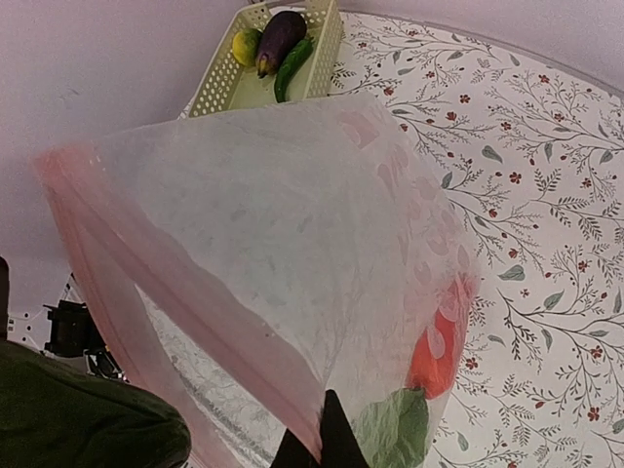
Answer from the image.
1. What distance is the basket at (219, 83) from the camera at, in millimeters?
539
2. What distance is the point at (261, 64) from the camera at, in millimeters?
524
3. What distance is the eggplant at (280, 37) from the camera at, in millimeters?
514
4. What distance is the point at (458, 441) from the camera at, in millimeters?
302
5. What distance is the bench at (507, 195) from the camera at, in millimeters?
368
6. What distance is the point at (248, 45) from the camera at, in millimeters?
531
